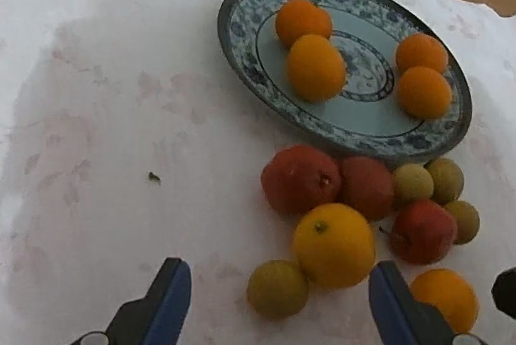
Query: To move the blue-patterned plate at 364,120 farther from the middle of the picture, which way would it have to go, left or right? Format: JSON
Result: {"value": "right"}
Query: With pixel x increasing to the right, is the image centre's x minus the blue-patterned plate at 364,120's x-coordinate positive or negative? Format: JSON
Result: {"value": "negative"}
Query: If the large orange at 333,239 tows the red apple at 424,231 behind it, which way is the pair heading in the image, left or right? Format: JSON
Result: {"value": "left"}
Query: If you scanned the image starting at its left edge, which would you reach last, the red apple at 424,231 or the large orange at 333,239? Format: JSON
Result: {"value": "the red apple"}
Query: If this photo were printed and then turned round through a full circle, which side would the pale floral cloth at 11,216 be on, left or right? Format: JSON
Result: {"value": "left"}
